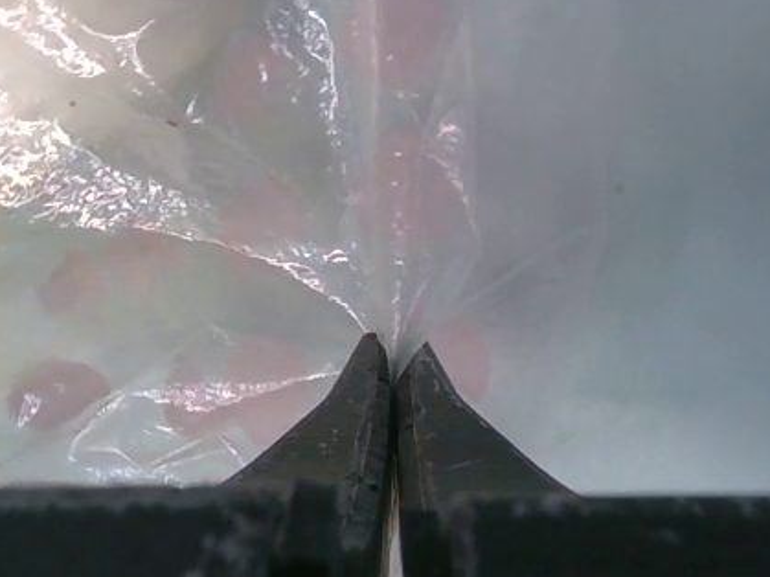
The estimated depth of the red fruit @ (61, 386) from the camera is 0.223 metres.
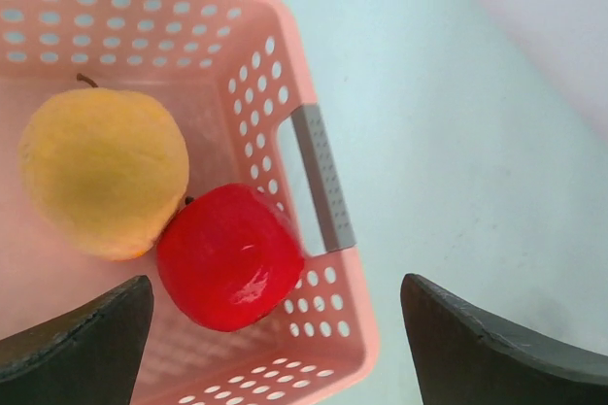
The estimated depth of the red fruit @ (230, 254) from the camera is 0.201 metres.
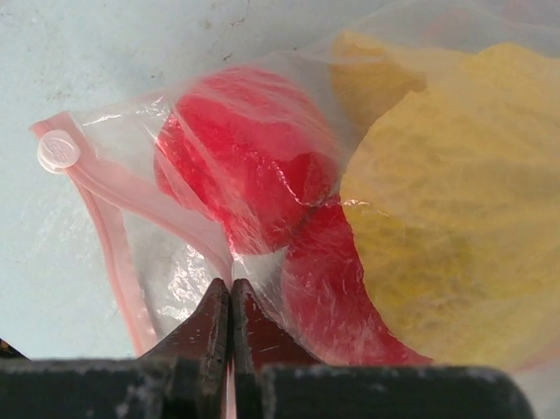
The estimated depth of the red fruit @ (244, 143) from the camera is 0.164 metres.
